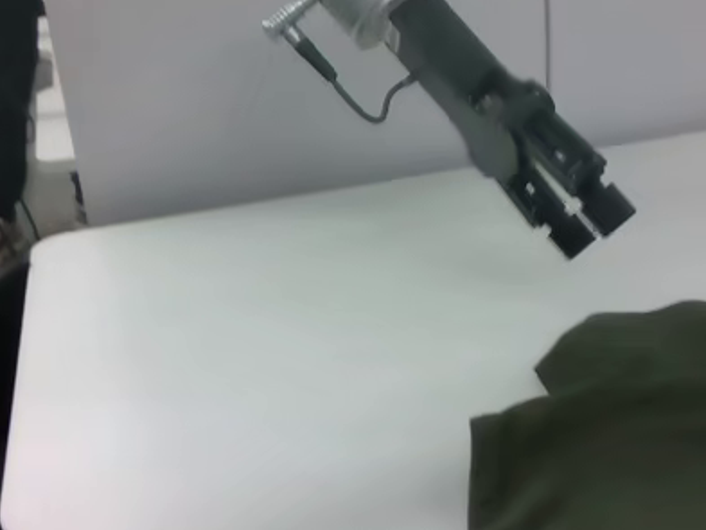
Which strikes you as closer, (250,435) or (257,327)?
(250,435)

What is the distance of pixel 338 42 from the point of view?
34.88 inches

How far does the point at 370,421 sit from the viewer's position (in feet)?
1.858

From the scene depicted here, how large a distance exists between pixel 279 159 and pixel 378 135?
86 mm

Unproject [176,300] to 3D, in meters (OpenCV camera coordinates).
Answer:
(-0.118, 0.024, 0.730)

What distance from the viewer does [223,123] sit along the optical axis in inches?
35.27

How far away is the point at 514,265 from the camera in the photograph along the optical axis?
2.405 feet

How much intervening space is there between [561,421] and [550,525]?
0.259 ft

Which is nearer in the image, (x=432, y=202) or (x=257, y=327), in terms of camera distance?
(x=257, y=327)

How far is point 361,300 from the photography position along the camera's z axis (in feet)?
2.304

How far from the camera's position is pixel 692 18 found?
36.44 inches

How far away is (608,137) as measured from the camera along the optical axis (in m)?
0.957

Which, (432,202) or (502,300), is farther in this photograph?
(432,202)

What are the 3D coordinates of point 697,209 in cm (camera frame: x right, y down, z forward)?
(25.0, -4.0, 79.3)

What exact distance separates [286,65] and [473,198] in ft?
0.613

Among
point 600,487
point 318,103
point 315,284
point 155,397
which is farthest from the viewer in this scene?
point 318,103

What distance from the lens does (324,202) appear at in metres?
0.884

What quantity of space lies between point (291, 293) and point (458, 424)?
7.99 inches

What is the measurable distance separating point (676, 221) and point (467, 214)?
0.151 m

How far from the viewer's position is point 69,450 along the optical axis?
569mm

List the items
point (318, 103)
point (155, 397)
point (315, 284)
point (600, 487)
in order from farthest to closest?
point (318, 103)
point (315, 284)
point (155, 397)
point (600, 487)

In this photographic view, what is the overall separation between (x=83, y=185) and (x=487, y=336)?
0.412 m

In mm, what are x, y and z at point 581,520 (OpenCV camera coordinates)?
(96, 108, 463)
